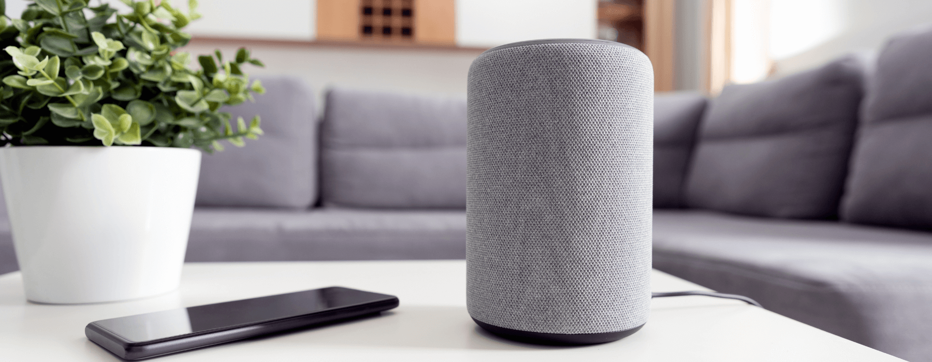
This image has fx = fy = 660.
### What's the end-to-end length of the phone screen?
About 16.1 cm

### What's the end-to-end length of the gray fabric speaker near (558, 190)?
About 14.7 cm

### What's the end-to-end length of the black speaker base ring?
About 8.2 cm

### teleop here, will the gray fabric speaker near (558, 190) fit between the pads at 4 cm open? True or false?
False

